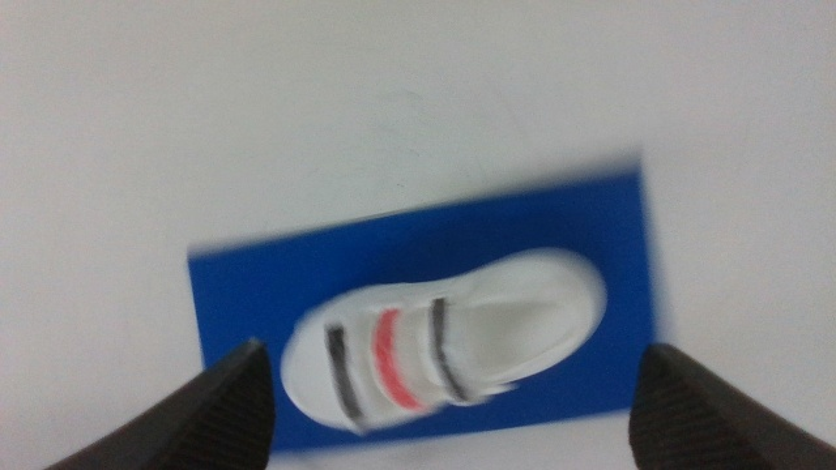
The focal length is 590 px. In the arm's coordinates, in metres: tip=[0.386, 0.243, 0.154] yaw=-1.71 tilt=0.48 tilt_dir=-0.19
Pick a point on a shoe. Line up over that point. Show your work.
Shoe: pixel (444, 341)
Spot straight below the gripper: (426, 358)
Offset right in the picture ≈ 0.007 m
Offset up in the picture ≈ 0.007 m
Picture right, in the arm's axes = (cos(yaw), sin(yaw)) = (cos(-1.71), sin(-1.71)) = (-0.139, -0.990)
Picture up, in the arm's axes = (-sin(yaw), cos(yaw)) = (0.990, -0.139)
Move = offset right × picture right + offset up × picture up = 0.007 × (-0.139, -0.990) + 0.007 × (0.990, -0.139) = (0.006, -0.008) m
New position = tip + move = (0.386, 0.243) + (0.006, -0.008) = (0.392, 0.235) m
Length of the move = √(0.006² + (-0.008)²) = 0.010 m
Lined up before moving (within 0.02 m)? 0.010 < 0.02, so yes
